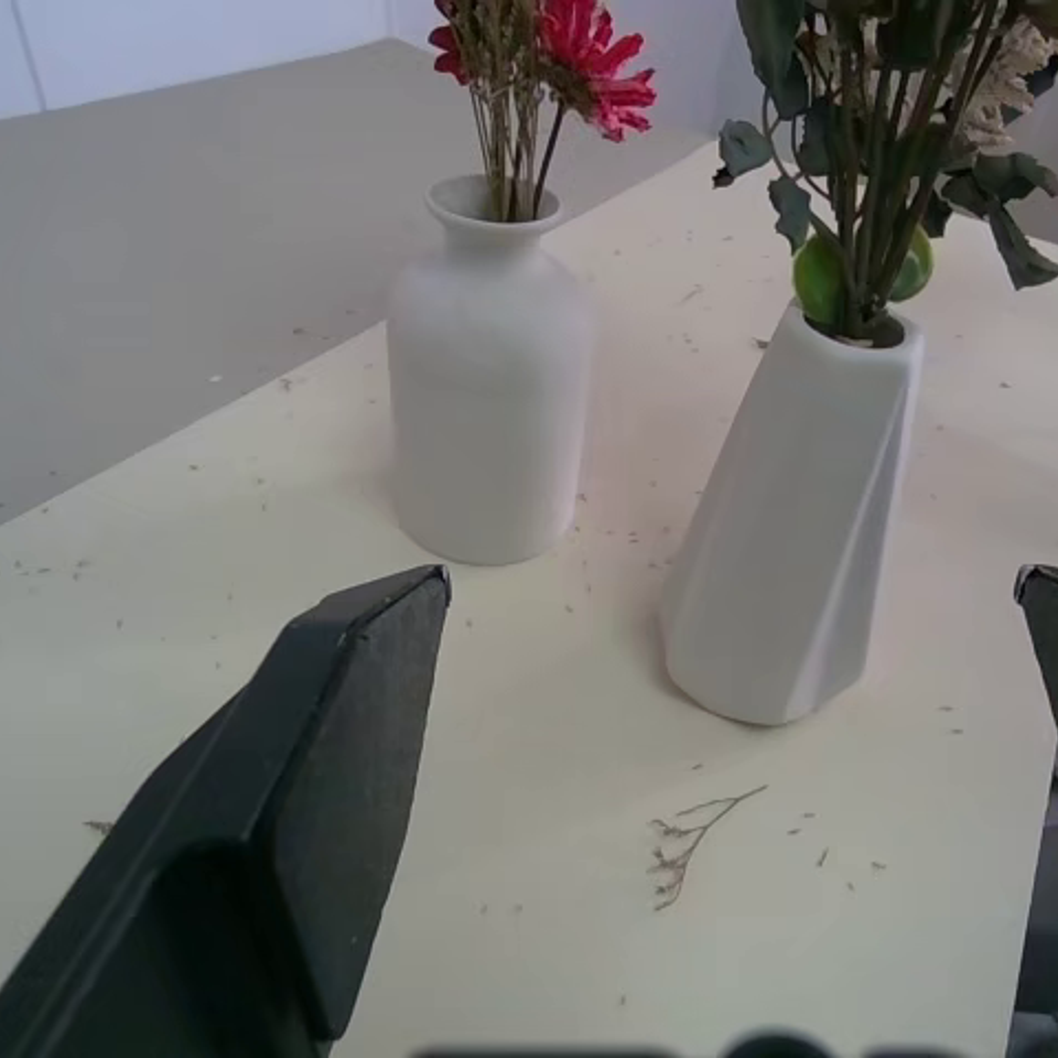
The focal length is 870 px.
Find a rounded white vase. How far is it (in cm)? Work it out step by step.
Position in the image: (486, 314)
Opposite edges: (391, 370), (587, 370)
Span in the image = 587 - 391 = 196 px
True span ≈ 7.0 cm
Distance = focal length · true span / span in the image = 870 · 7.0 / 196 = 31.1 cm
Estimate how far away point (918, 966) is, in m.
0.26
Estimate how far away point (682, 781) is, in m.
0.29
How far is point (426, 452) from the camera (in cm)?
32.2
